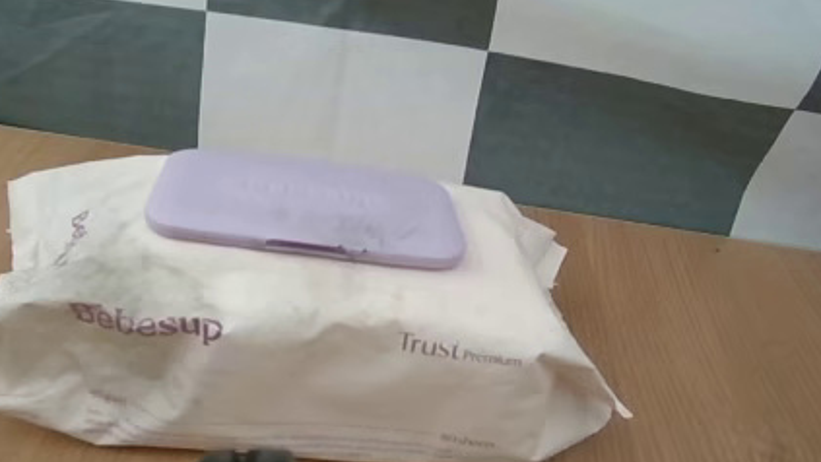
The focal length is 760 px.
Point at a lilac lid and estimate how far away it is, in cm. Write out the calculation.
Location: (305, 210)
Edges: (153, 188), (461, 227)
Span in pixels = √((461 − 153)² + (227 − 188)²) = 310 px
Actual span ≈ 11.0 cm
Distance from the camera = focal length × actual span / span in pixels = 760 × 11.0 / 310 = 27.0 cm
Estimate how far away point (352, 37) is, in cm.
41.3
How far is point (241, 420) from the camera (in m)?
0.255
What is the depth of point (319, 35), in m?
0.415
